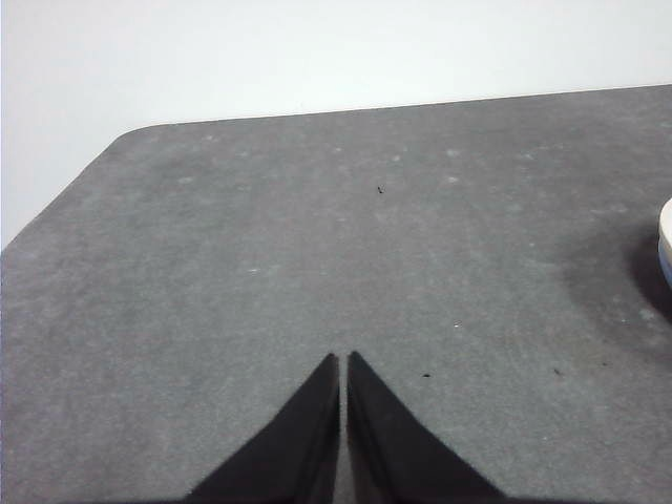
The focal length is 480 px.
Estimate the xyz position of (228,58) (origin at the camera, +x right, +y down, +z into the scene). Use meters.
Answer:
(-0.158, -0.266, 0.655)

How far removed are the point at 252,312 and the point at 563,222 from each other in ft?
0.877

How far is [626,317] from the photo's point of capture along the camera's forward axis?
0.989 ft

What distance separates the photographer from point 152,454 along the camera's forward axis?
23.9cm

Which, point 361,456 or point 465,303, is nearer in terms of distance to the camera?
point 361,456

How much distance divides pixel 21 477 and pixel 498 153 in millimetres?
501

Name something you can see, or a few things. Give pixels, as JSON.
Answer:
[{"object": "white plate", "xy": [666, 227]}]

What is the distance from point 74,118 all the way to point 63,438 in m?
0.567

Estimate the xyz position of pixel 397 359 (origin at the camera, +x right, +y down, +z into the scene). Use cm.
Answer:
(3.2, 6.4, 28.3)

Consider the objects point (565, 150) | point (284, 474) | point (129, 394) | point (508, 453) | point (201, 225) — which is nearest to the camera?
point (284, 474)

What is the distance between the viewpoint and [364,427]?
88mm

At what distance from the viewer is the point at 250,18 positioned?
2.072 feet

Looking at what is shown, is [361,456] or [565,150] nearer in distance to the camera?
[361,456]

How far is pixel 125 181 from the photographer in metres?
0.540

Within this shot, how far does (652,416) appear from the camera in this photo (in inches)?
9.44

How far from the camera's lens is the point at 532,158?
0.522 m

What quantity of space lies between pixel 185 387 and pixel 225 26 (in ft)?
1.725

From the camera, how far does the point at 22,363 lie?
0.986 feet
